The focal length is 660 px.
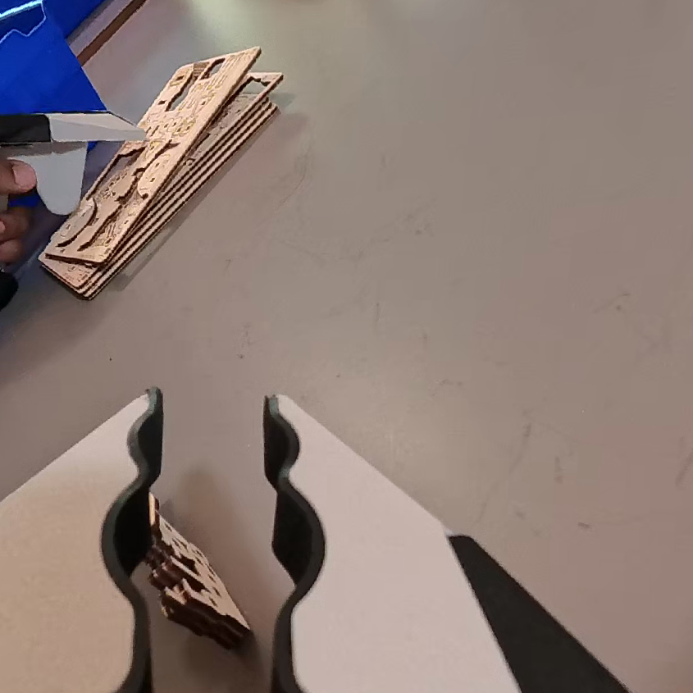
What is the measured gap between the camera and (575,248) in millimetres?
241

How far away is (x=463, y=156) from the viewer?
307 millimetres

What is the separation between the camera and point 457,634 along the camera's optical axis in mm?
77

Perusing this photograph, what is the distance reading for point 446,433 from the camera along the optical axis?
0.209 meters

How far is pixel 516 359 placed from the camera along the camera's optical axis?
0.714 feet

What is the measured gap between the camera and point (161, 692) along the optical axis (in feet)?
0.594

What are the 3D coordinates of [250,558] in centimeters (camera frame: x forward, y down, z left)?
(20.3, 7.0, 3.2)

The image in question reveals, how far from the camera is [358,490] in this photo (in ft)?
0.335

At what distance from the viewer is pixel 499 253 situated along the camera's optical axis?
0.835 feet

